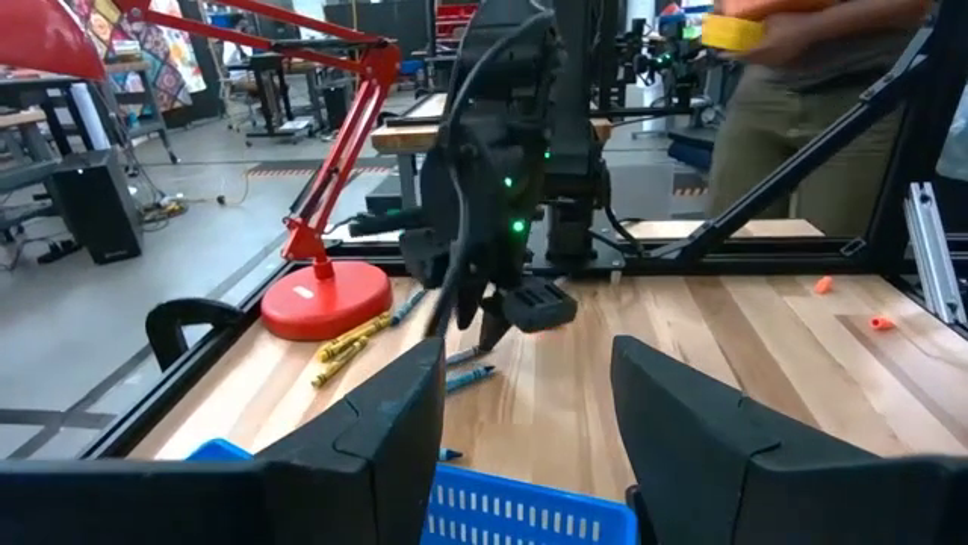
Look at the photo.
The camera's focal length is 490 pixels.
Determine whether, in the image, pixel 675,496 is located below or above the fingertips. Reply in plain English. In the image, pixel 675,496 is below the fingertips.
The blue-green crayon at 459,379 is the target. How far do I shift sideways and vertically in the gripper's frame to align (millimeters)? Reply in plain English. The in-plane displacement from the gripper axis to the blue-green crayon at 459,379 amounts to 37 mm left and 184 mm down.
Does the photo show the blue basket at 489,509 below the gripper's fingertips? Yes.
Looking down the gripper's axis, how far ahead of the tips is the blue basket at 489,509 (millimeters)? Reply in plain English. In the gripper's forward direction, the gap from the tips to the blue basket at 489,509 measures 124 mm.
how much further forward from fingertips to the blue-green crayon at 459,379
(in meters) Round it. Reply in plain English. Along where the gripper points, the separation between its tips and the blue-green crayon at 459,379 is 0.29 m.
